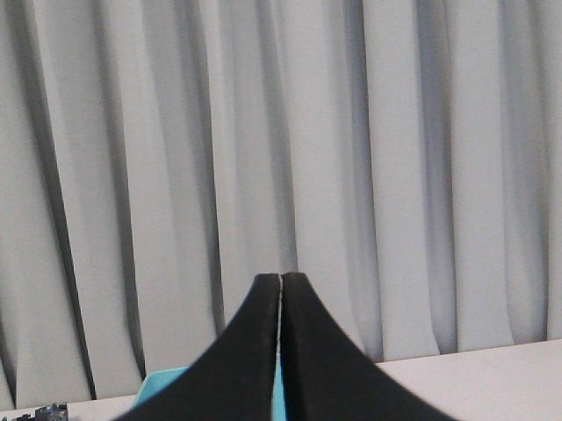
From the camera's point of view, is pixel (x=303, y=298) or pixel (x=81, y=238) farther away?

Pixel (x=81, y=238)

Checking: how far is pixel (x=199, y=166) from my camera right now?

Approx. 0.645 m

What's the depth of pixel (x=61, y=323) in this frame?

Approx. 0.647 m

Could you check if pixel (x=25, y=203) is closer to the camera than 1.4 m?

Yep

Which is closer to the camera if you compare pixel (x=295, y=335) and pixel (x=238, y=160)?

Pixel (x=295, y=335)

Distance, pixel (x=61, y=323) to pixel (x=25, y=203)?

Approx. 0.185 m

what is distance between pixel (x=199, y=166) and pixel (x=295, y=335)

Approx. 0.580 m

